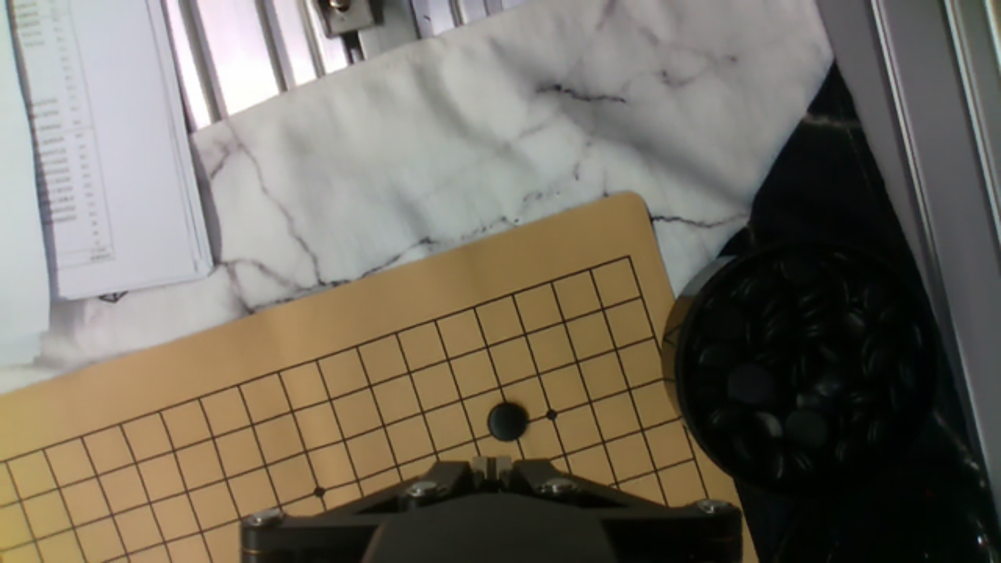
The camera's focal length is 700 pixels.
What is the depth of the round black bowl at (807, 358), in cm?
34.2
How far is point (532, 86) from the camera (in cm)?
38.3
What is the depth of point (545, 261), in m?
0.388
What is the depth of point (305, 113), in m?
0.384
